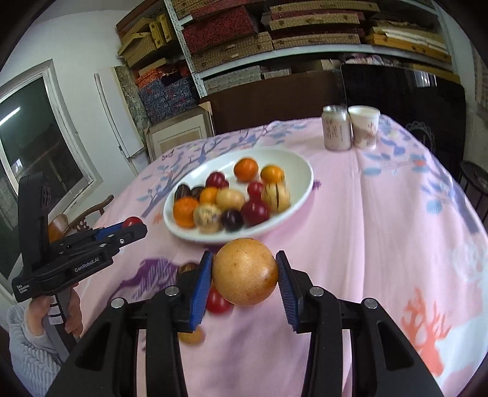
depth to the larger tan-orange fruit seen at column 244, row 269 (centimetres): 10
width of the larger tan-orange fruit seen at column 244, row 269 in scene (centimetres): 4
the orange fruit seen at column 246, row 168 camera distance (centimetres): 33
